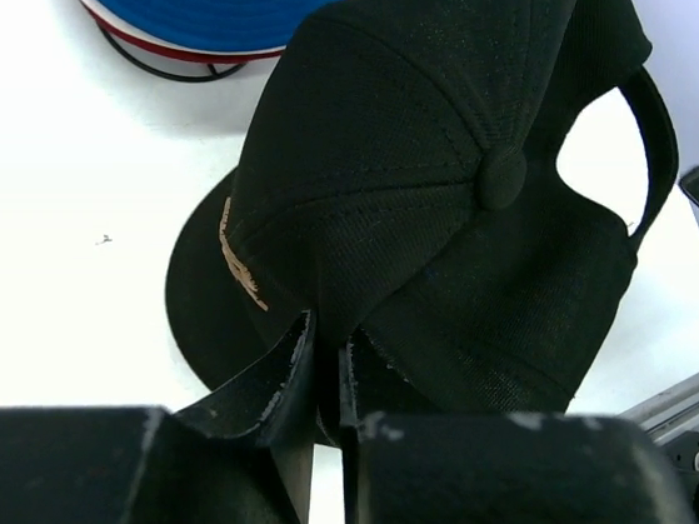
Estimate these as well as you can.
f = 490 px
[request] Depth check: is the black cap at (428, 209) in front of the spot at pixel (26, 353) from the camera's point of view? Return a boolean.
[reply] True
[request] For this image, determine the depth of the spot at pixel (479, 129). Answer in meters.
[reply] About 0.127 meters.
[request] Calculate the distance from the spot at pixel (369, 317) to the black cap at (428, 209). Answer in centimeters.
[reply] About 3.4 centimeters.
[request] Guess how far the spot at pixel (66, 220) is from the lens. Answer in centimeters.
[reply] About 35.9 centimeters.
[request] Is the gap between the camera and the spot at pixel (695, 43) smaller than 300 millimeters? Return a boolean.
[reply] False
